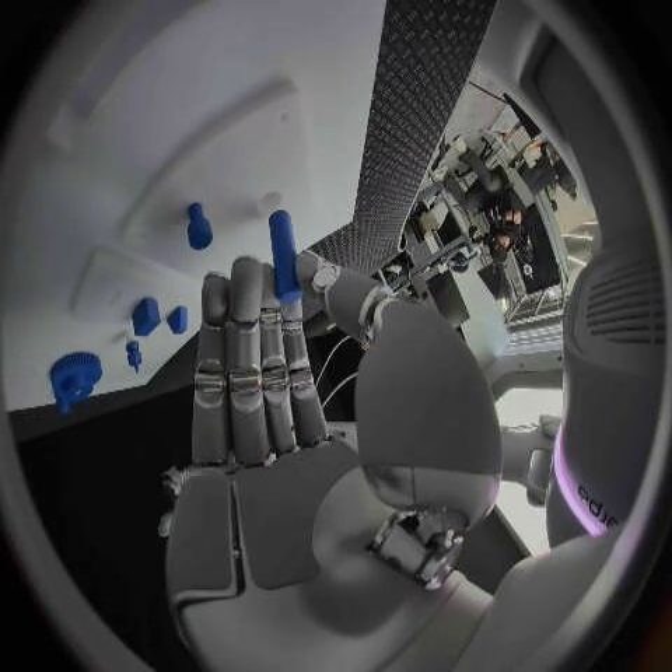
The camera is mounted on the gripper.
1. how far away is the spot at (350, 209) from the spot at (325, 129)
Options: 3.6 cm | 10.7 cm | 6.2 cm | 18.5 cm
10.7 cm
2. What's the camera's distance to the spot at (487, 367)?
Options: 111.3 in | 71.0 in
111.3 in
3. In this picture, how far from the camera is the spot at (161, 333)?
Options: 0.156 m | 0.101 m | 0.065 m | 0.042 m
0.156 m
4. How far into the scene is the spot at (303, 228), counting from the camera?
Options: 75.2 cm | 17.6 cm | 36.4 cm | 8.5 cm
17.6 cm
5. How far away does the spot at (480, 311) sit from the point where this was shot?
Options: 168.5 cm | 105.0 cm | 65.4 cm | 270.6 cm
270.6 cm
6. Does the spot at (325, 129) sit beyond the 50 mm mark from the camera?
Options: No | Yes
Yes
